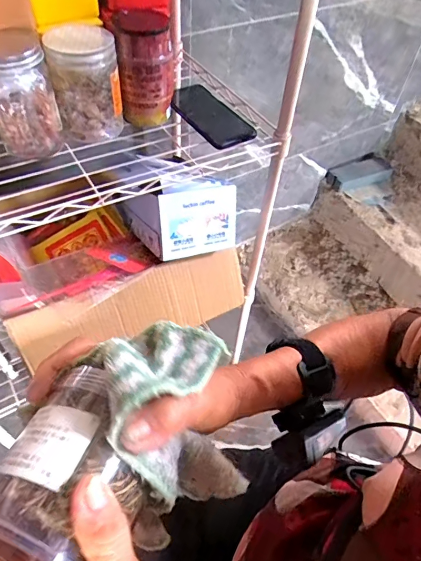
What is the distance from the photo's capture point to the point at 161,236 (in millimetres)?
601

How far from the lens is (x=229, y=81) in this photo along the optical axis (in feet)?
3.327

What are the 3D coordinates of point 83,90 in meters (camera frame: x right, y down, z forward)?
(-0.164, -0.245, 0.529)

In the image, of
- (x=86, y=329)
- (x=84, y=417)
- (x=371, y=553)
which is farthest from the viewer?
(x=86, y=329)

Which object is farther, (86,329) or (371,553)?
(86,329)

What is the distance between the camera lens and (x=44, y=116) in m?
0.507

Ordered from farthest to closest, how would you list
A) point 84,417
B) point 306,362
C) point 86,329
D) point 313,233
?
point 313,233 → point 86,329 → point 306,362 → point 84,417

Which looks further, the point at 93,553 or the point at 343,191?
the point at 343,191

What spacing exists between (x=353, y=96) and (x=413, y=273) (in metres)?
0.581

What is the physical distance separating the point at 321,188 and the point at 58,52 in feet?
3.801

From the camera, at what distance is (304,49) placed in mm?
494

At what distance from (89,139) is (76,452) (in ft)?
1.573

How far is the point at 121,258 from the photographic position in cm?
62.0

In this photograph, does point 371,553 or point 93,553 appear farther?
point 371,553

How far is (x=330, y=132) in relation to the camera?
1348 mm

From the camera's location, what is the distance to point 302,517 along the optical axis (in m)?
0.368

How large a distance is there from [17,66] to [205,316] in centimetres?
44.1

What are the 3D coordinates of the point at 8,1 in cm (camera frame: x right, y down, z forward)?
(-23.8, -32.8, 48.2)

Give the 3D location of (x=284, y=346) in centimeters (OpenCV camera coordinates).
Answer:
(6.3, 5.6, 34.6)

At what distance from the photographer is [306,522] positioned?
36.2cm

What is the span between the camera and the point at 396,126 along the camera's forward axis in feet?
5.028

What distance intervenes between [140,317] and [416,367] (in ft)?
1.364

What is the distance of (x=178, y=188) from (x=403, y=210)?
108.8cm
